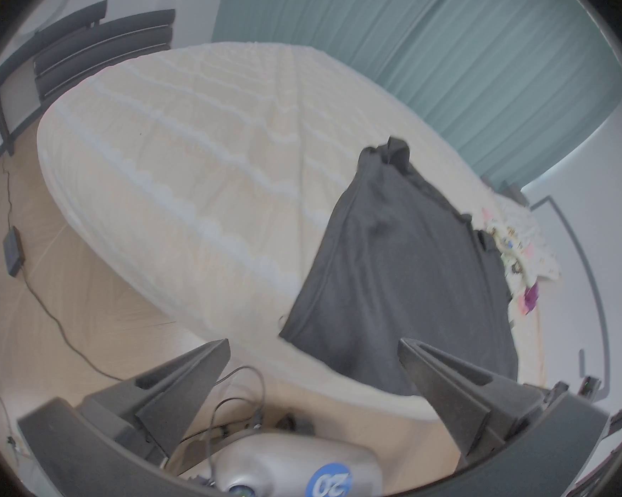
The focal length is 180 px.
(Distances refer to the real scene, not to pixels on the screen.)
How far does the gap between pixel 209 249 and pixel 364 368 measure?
16.7 centimetres

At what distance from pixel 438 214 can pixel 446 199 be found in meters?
0.108

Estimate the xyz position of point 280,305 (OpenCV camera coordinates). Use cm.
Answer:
(-2.4, 4.4, 13.7)

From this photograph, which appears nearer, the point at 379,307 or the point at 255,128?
the point at 379,307

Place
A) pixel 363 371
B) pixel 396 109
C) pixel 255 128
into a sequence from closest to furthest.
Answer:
1. pixel 363 371
2. pixel 255 128
3. pixel 396 109

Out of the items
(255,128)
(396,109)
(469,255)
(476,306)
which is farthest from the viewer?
(396,109)

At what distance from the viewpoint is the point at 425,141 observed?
1.921 ft

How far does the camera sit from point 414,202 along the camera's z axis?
283 millimetres

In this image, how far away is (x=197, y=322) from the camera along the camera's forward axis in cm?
12.2

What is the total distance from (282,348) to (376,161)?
0.977 feet

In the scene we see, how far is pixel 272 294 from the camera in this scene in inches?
5.41

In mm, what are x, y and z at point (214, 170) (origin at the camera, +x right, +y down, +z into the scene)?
(-94, -76, 159)

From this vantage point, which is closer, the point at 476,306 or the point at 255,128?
the point at 255,128

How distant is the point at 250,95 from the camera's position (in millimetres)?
239

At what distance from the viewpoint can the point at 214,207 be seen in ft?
0.476

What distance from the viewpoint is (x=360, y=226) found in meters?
0.194

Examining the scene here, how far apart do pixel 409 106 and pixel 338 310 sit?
1.756 m

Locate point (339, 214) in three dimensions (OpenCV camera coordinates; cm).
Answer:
(3.0, -3.6, 18.9)

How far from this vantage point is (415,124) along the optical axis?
66.5 centimetres

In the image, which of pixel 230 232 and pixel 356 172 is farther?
pixel 356 172

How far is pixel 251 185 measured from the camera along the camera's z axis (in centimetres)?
17.0

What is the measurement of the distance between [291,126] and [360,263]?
0.211 meters

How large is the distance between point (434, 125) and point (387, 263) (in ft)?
5.603
